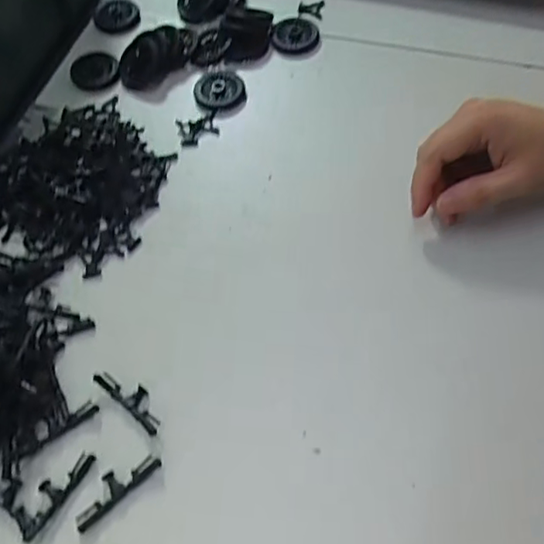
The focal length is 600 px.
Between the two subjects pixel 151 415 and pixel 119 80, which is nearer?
pixel 151 415

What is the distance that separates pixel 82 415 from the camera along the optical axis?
337 millimetres

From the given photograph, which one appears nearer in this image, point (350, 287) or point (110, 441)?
point (110, 441)

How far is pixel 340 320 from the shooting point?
35.6 centimetres

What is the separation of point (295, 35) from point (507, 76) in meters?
0.16

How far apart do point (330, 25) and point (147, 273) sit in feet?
0.82

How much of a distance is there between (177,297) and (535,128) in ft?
0.76

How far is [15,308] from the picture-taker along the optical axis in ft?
1.18

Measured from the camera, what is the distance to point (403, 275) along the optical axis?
1.189 feet

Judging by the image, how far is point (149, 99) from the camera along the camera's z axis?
452mm

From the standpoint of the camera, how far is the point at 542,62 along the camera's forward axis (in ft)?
1.44

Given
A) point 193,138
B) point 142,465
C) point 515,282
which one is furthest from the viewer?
point 193,138

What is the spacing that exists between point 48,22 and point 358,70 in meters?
0.26

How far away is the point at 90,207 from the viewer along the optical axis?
0.40 m

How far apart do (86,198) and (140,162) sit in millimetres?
47

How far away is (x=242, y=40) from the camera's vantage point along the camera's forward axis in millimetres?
465

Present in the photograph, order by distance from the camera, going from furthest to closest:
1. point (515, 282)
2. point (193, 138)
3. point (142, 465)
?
point (193, 138) → point (515, 282) → point (142, 465)

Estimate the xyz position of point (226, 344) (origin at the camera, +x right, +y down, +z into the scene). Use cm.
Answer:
(-2.7, 4.2, 35.4)

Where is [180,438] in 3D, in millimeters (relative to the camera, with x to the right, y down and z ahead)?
(-49, 88, 326)

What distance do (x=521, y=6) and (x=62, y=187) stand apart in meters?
0.36

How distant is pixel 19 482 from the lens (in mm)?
325

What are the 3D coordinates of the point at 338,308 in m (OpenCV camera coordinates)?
(0.040, 0.022, 0.358)

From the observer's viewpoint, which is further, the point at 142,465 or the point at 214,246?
the point at 214,246
